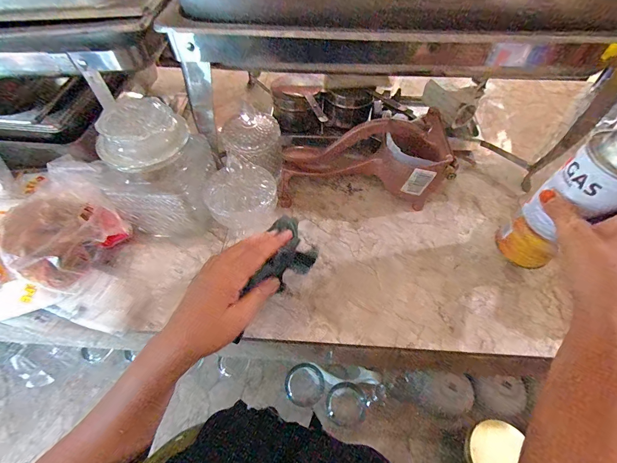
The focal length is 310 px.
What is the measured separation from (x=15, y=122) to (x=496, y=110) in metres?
0.80

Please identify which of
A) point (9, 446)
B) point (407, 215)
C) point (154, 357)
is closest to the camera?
point (154, 357)

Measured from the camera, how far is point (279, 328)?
1.231ft

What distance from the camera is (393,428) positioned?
556 millimetres

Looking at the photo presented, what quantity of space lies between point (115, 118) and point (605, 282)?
49.5cm

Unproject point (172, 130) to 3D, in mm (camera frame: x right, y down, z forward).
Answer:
(-156, -115, 359)

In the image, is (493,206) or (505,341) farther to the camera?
(493,206)

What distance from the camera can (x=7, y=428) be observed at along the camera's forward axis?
1.909ft

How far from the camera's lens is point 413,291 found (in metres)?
0.40

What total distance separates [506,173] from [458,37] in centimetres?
26.1

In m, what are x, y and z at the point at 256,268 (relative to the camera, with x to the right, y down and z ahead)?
(-0.052, 0.038, 0.316)

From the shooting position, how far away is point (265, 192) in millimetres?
408

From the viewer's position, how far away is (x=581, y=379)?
0.27m

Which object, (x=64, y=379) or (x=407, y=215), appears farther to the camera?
(x=64, y=379)

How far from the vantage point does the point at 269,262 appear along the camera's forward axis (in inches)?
12.71

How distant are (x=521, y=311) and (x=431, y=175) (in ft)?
0.66

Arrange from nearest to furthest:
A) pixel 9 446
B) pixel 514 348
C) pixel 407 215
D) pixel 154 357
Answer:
1. pixel 154 357
2. pixel 514 348
3. pixel 407 215
4. pixel 9 446

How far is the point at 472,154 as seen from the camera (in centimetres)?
55.0

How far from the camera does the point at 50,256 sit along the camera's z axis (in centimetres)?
35.3

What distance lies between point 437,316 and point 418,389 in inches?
10.28

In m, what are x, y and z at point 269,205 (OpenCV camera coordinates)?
(-0.051, -0.035, 0.411)

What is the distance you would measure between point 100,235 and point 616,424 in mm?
548

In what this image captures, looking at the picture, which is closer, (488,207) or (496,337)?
(496,337)
